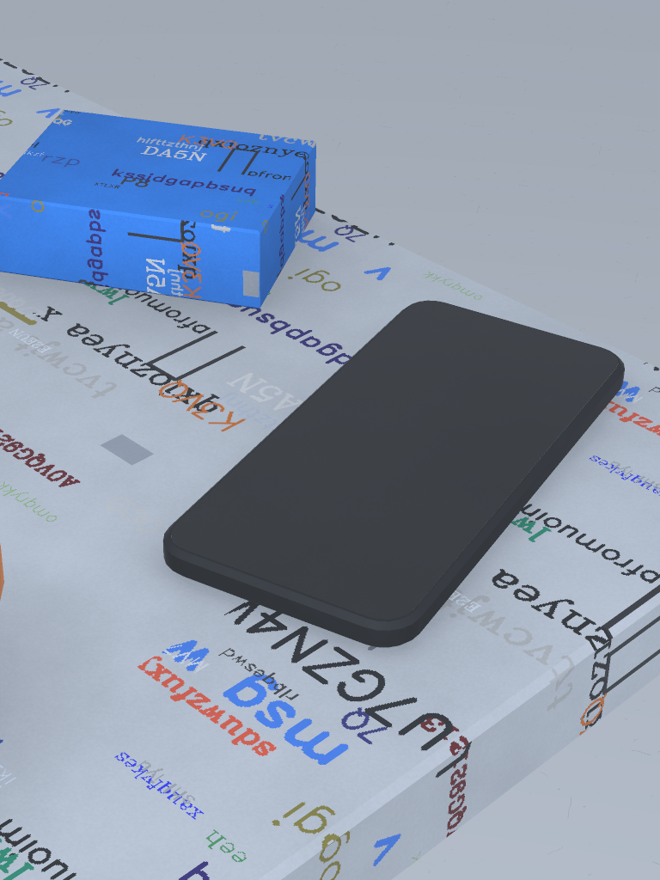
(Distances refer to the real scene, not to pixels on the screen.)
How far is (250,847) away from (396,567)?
92mm

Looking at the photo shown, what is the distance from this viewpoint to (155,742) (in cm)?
42.5

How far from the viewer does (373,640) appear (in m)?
0.450

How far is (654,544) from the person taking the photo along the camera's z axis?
1.604ft

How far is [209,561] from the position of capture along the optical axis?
467mm

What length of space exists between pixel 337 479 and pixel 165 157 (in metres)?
0.163

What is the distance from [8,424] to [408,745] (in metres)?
0.167

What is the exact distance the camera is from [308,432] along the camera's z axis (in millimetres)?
514

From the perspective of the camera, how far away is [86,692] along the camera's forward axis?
17.24 inches

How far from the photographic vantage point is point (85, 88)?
8.520 feet

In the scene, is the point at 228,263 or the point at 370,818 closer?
the point at 370,818

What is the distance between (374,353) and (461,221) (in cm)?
176.2

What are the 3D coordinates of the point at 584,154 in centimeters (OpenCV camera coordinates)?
(32.9, -36.9, 245.1)

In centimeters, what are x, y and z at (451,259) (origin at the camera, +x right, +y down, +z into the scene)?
(14.1, -21.0, 220.9)

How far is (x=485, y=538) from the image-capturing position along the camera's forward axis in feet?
1.571

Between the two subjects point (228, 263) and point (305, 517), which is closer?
point (305, 517)

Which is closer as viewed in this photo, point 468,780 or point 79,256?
point 468,780
